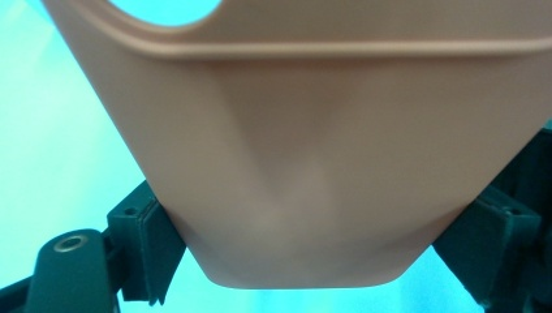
Query: camera to the spot at pixel (220, 257) distance pls
No need to be exact.
Result: 9 centimeters.
Query: Please tell me the depth of the spot at pixel (208, 266) as seen from the camera. No need to be exact.
Result: 10 centimeters.
Query: How far off is the spot at pixel (384, 22) from whoever took this picture? No need to be exact.
Result: 4 centimeters.
Query: Which one is more distant from the lens: the spot at pixel (441, 282) or the spot at pixel (404, 264)?
Result: The spot at pixel (441, 282).
